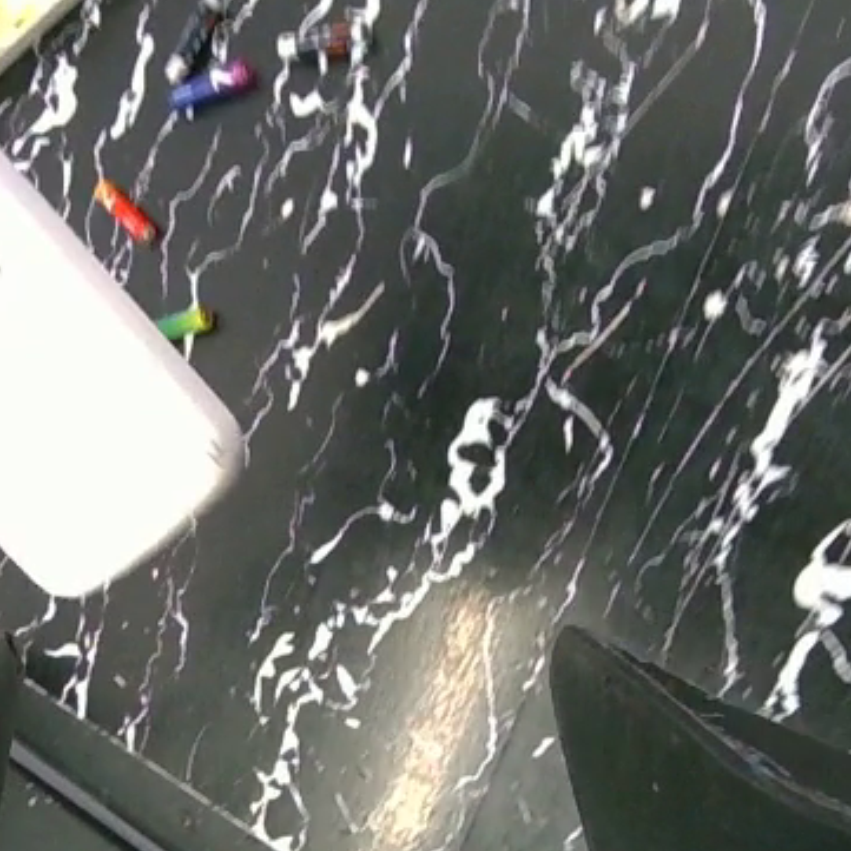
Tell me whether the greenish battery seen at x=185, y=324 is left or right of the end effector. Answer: left
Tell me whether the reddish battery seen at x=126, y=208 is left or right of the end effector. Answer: left
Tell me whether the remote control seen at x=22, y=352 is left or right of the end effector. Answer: left
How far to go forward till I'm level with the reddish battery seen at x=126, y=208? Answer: ~333 millimetres
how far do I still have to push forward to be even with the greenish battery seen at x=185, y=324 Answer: ~269 millimetres
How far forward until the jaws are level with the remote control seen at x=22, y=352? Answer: ~47 millimetres
